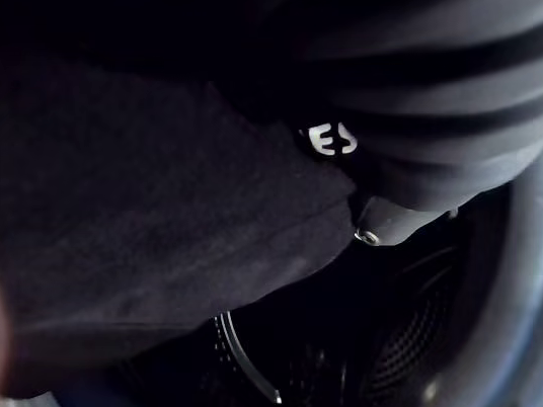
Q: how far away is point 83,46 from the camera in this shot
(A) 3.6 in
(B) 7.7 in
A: A
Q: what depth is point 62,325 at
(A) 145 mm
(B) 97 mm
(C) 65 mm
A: B
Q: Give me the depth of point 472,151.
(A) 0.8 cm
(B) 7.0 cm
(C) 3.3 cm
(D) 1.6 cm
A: B
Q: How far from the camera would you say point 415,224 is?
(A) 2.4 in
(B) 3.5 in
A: B
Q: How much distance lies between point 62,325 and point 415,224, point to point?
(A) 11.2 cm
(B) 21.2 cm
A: A
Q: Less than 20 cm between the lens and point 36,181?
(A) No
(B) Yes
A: B
